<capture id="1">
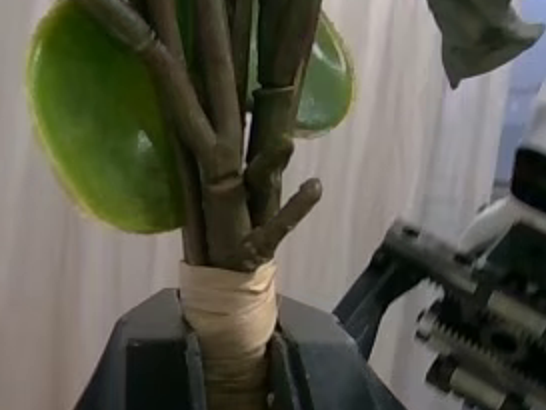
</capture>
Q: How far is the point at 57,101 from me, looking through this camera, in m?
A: 0.080 m.
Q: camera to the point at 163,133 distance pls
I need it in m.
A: 0.079 m.
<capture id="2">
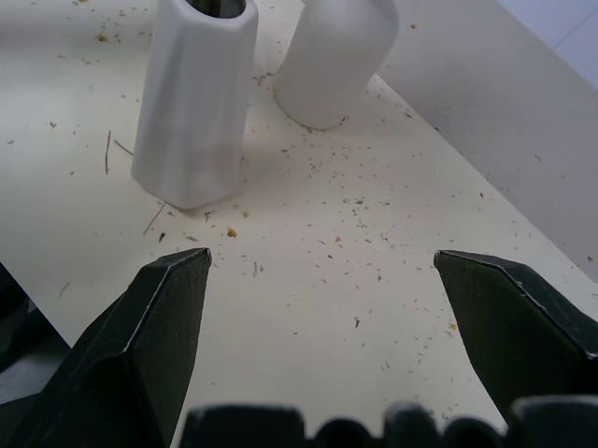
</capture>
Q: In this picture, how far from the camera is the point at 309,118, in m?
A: 0.343 m.
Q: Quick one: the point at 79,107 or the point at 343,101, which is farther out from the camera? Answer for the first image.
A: The point at 343,101.
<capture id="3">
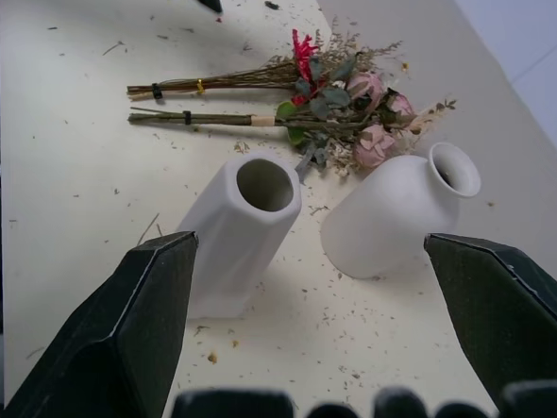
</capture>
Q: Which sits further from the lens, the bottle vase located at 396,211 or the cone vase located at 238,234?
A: The bottle vase.
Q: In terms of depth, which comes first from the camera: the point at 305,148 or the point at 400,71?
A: The point at 305,148.
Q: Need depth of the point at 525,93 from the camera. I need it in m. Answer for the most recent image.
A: 0.641 m.
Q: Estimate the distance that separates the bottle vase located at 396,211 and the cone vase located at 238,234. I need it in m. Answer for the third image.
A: 0.140 m.
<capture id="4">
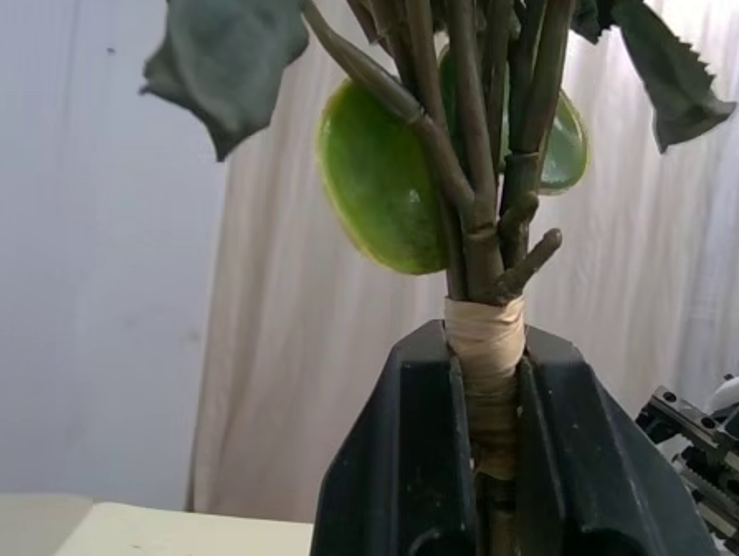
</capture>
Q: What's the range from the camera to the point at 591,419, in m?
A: 0.072 m.
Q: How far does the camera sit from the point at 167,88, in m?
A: 0.078 m.
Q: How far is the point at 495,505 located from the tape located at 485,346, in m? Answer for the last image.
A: 0.021 m.
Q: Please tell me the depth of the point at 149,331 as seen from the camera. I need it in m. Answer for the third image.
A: 0.070 m.
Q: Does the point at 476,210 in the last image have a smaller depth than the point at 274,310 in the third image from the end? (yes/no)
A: Yes.
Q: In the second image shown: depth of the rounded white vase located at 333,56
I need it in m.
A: 0.286 m.
